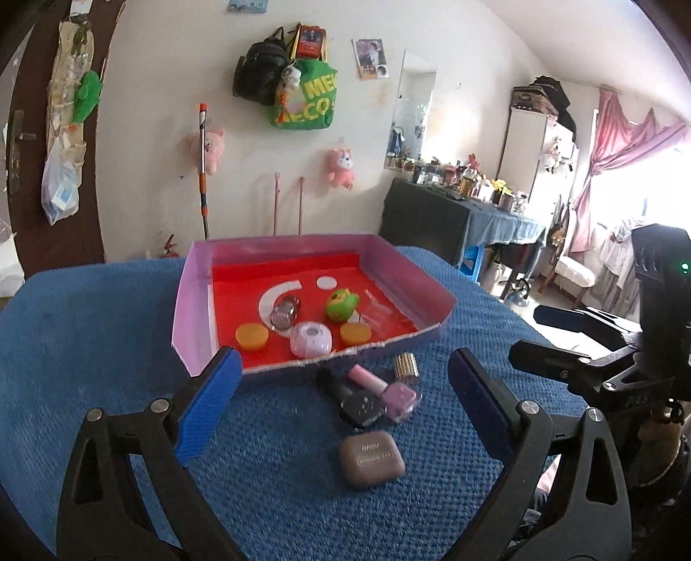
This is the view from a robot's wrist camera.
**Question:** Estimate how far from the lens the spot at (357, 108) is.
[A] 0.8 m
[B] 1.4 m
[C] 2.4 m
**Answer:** B

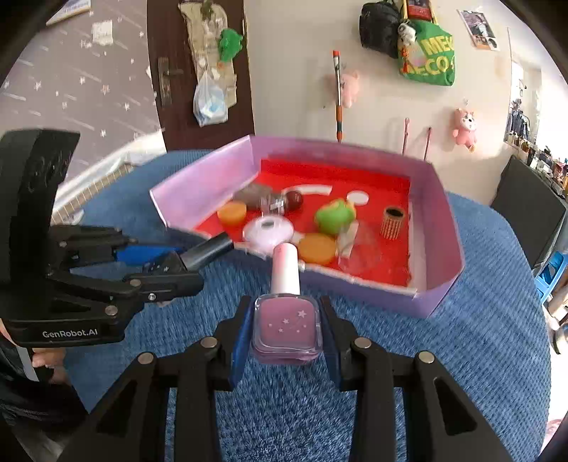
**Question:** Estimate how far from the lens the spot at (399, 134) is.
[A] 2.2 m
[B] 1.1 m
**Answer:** B

